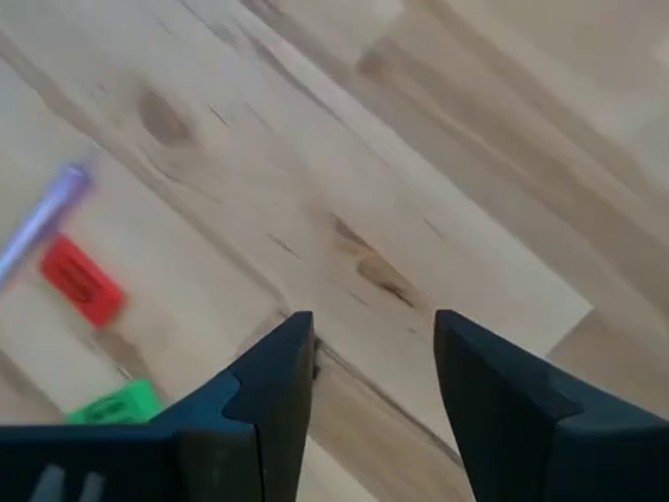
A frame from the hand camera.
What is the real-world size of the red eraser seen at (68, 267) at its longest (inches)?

1.9 in

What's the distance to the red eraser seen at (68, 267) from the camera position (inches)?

9.0 in

